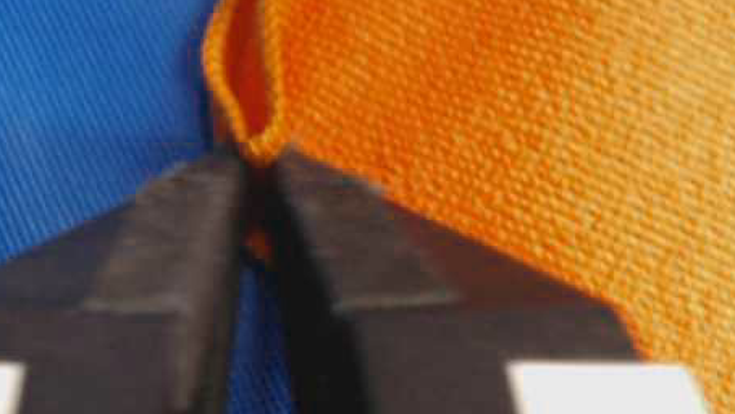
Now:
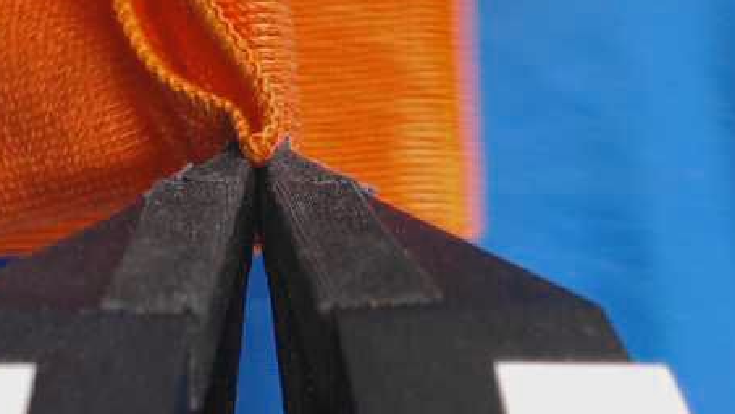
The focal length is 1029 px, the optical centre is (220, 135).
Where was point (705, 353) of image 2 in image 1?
out of view
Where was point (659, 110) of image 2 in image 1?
out of view
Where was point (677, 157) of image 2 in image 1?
out of view
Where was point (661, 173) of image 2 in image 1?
out of view
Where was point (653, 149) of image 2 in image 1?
out of view
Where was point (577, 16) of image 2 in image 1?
out of view
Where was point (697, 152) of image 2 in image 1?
out of view
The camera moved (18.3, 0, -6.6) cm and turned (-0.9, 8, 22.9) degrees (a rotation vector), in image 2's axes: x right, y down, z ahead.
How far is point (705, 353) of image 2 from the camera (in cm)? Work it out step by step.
In image 1: out of view, so can't triangulate
Depth: about 19.8 cm
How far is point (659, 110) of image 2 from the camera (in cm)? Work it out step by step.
In image 1: out of view, so can't triangulate
Depth: about 21.1 cm
